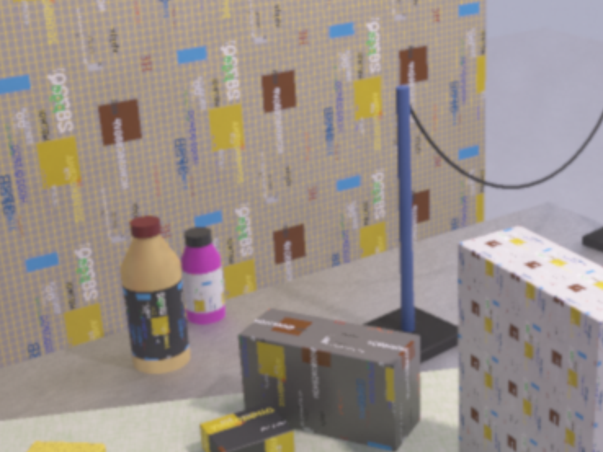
What distance is the box at (247, 439) from the camera at? Answer: 0.950 m.
Say the depth of the spot at (259, 429). Answer: 0.963 m.
How far is the box at (247, 439) located from the spot at (180, 372)? Answer: 0.194 m.
Distance from camera to the spot at (438, 170): does it exceed 3 m? (yes/no) Answer: No.
Estimate how far from the lens the spot at (180, 372) is. Answer: 1.124 m.
Does the gap between the lens and the spot at (54, 17) exceed 0.6 m? (yes/no) Answer: Yes.
i need the depth for the spot at (393, 439) Answer: 0.957 m.
